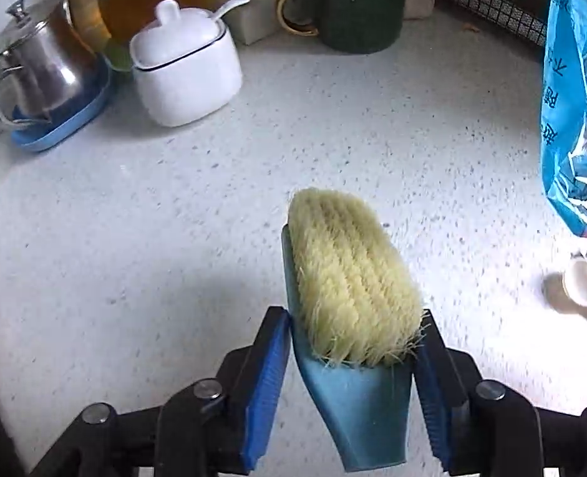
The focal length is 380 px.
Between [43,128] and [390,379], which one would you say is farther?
[43,128]

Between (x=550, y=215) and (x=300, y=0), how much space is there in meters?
0.281

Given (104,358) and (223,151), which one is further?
(223,151)

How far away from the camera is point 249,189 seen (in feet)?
0.861

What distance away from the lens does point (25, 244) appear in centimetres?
26.5

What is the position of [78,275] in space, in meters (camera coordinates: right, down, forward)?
(-0.157, 0.029, 0.246)

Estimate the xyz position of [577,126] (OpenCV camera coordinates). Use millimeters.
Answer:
(77, -30, 80)

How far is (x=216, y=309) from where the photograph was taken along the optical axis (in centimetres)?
22.5

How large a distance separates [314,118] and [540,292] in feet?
0.681

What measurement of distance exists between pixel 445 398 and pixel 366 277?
44mm

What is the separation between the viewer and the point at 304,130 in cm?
28.3

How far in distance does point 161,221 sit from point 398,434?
0.718ft

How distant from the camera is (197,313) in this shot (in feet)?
0.736

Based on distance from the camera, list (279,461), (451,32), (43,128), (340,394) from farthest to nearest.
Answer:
(451,32), (43,128), (279,461), (340,394)

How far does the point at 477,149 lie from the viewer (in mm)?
257

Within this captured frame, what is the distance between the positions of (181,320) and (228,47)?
0.665ft

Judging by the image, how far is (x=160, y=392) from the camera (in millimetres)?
204

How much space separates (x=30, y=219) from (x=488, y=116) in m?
0.400

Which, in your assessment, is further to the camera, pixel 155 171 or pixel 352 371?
pixel 155 171

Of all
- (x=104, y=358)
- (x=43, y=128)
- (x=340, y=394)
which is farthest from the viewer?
(x=43, y=128)

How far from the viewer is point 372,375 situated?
0.306 feet

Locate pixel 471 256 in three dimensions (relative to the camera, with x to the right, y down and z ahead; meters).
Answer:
(0.110, 0.012, 0.220)

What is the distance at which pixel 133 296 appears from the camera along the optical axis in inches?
9.21
